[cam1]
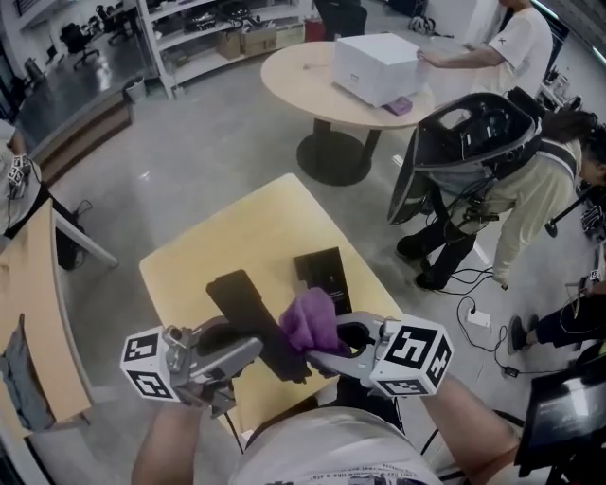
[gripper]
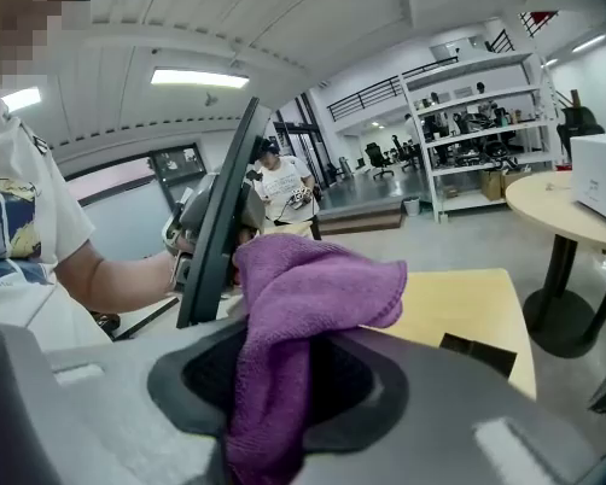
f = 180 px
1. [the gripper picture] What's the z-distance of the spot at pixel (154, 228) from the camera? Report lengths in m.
It's 2.45 meters away.
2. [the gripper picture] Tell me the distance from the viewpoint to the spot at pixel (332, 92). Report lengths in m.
It's about 6.10 meters away.
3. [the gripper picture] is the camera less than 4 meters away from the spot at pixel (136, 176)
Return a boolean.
true
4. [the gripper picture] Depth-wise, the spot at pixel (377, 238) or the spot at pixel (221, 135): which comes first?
The spot at pixel (377, 238).
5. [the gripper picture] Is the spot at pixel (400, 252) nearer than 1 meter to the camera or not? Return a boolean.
false
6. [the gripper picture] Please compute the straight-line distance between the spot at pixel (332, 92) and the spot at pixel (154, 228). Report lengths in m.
About 7.86 meters.
